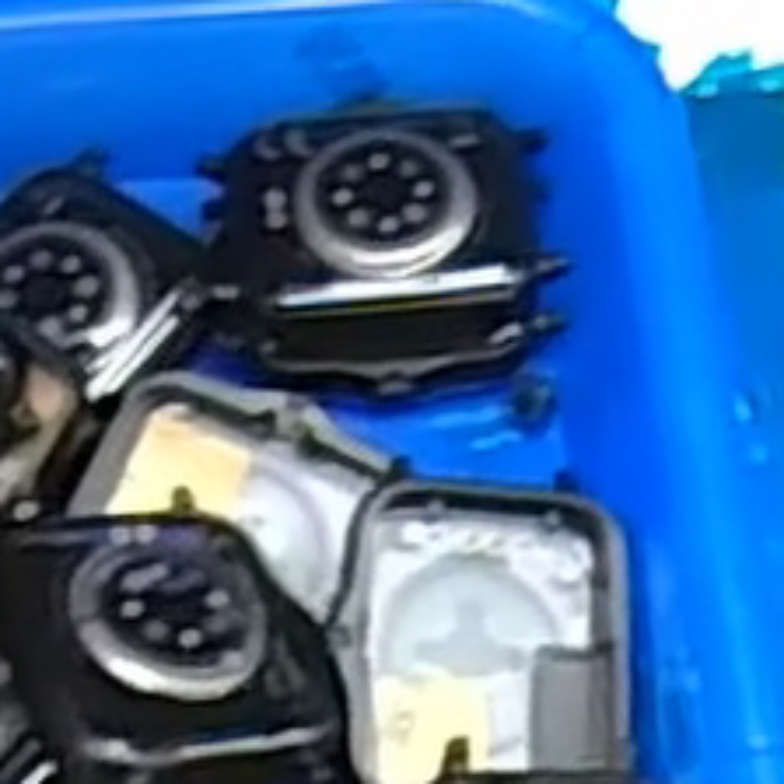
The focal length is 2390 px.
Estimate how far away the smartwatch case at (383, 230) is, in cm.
33.6
